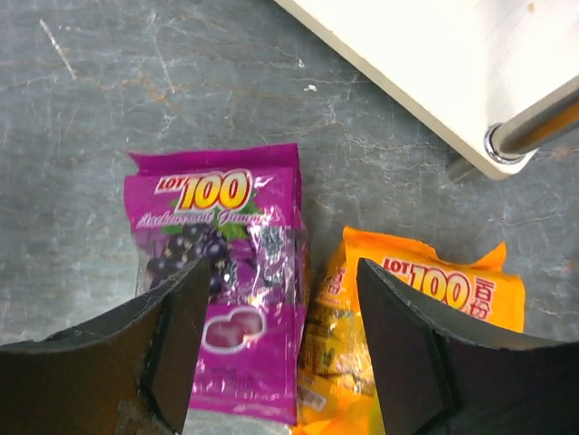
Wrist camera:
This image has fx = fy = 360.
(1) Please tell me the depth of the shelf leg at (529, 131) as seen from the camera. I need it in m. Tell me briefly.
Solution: Looks like 0.210 m.
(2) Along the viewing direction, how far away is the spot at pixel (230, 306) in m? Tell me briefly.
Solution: 0.219 m, roughly.
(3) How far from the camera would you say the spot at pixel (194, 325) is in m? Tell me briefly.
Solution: I'd estimate 0.126 m.
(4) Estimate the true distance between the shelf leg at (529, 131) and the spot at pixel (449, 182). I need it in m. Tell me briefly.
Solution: Looks like 0.097 m.
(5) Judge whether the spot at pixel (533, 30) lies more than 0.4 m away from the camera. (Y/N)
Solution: N
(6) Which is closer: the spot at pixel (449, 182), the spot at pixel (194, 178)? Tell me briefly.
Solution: The spot at pixel (194, 178) is in front.
